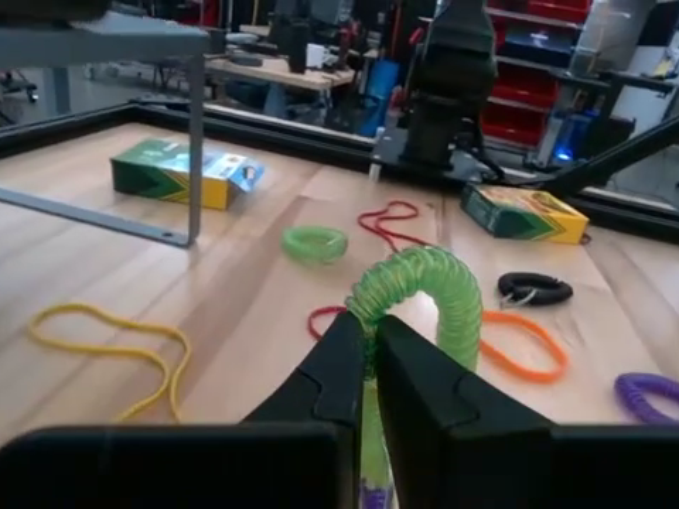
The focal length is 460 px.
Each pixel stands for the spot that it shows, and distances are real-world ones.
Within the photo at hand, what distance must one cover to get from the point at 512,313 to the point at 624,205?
327 millimetres

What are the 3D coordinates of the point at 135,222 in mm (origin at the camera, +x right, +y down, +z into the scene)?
(-149, -23, 328)

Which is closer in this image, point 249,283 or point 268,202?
point 249,283

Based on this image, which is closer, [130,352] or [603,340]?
[130,352]

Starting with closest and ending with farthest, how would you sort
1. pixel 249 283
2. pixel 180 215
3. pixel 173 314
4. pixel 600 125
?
1. pixel 173 314
2. pixel 249 283
3. pixel 180 215
4. pixel 600 125

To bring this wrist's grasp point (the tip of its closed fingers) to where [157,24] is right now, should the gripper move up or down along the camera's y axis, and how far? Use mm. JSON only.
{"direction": "up", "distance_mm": 143}

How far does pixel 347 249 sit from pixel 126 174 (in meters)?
0.188

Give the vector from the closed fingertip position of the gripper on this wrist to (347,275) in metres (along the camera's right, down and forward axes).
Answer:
(-0.002, -0.006, 0.208)

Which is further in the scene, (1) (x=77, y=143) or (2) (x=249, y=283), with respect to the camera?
(1) (x=77, y=143)

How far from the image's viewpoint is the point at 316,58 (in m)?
1.927

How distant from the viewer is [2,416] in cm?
17.2

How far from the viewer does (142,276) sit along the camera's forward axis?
273 mm

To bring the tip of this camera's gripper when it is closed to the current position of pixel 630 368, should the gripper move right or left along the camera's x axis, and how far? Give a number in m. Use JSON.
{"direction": "right", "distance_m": 0.167}

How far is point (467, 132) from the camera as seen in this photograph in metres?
0.522

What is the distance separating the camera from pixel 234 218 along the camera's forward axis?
1.206 ft

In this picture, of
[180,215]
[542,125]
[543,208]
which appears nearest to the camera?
[180,215]

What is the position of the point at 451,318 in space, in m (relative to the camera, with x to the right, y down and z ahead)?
(0.027, 0.016, 0.113)

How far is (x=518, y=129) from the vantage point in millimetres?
3678

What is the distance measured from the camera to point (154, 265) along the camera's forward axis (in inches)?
11.28

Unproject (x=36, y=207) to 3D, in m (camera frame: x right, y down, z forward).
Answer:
(-0.219, -0.034, 0.322)

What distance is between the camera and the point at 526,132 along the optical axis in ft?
12.046

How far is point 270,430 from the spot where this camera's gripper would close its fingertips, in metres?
0.075

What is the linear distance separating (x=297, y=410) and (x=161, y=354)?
176mm

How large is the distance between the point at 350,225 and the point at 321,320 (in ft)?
0.480

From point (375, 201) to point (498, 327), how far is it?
0.203 m

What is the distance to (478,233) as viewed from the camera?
0.429 meters

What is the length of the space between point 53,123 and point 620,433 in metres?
0.532
